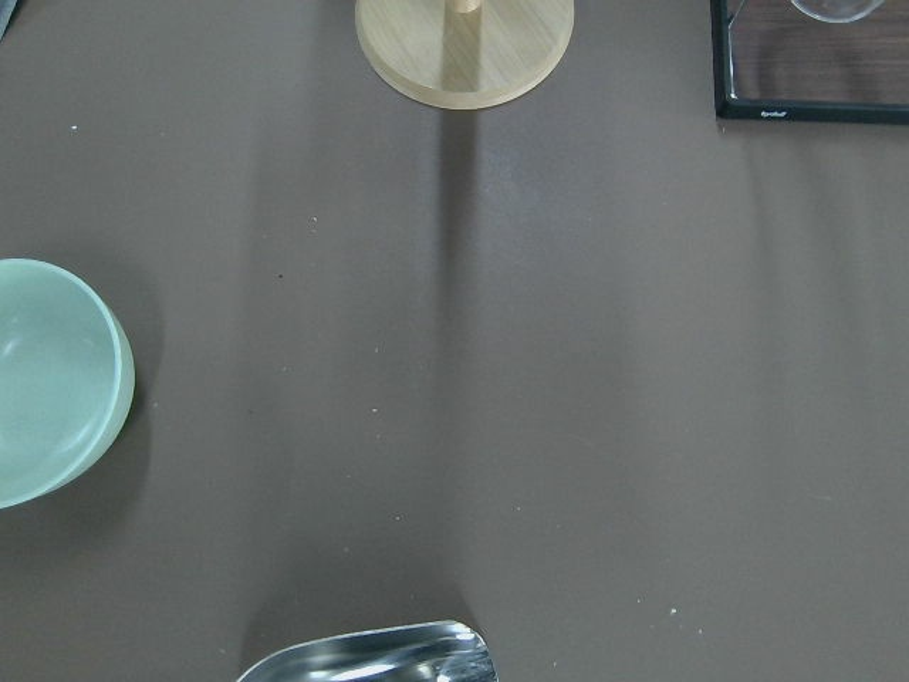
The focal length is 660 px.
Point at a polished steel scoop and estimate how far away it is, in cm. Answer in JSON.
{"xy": [428, 652], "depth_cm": 35.0}
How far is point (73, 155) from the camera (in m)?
0.443
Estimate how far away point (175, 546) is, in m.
0.381
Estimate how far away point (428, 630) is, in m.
0.347
